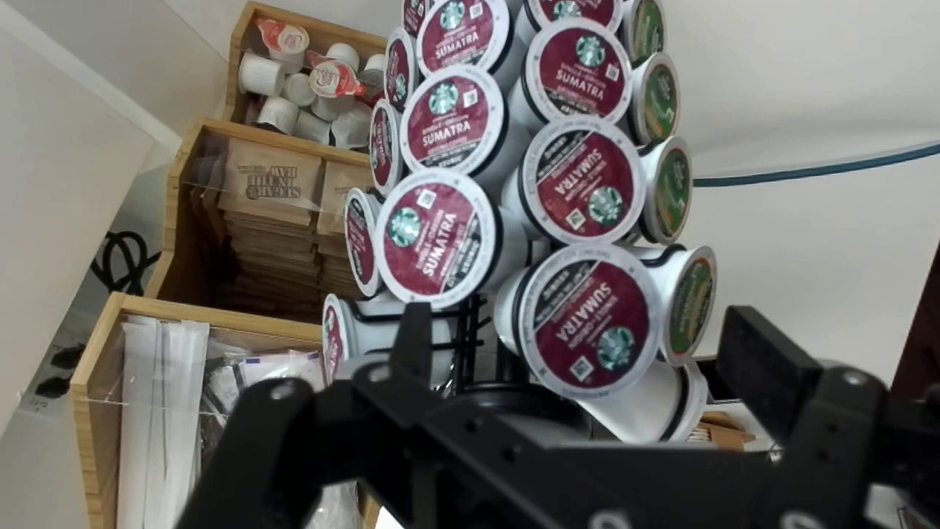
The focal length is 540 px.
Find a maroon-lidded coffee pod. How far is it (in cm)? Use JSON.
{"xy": [592, 320], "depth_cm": 17.9}
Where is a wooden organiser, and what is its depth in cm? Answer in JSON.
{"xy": [176, 311], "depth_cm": 30.2}
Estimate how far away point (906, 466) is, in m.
0.11
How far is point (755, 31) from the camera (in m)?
0.43
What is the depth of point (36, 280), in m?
0.34
